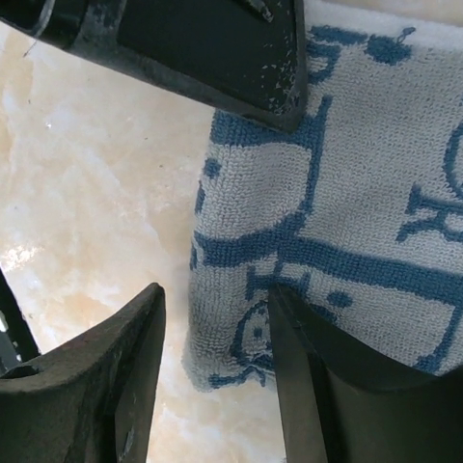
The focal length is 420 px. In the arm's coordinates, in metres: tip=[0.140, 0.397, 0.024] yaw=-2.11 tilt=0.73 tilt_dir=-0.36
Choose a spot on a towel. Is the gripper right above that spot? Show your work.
Towel: at (438, 209)
Going straight down, the gripper lands at: (218, 291)
Offset right in the picture ≈ 0.070 m
Offset up in the picture ≈ 0.030 m
Picture right, in the arm's axes = (cos(yaw), sin(yaw)) = (cos(-2.11), sin(-2.11)) = (-0.513, -0.858)
Picture up, in the arm's axes = (-sin(yaw), cos(yaw)) = (0.858, -0.513)
Move = offset right × picture right + offset up × picture up = 0.070 × (-0.513, -0.858) + 0.030 × (0.858, -0.513) = (-0.010, -0.075) m
Goal = tip + move = (0.140, 0.397) + (-0.010, -0.075) = (0.130, 0.322) m
Length of the move = √((-0.010)² + (-0.075)²) = 0.076 m
Lined up (within 0.02 m)? 0.076 ≥ 0.02, so no
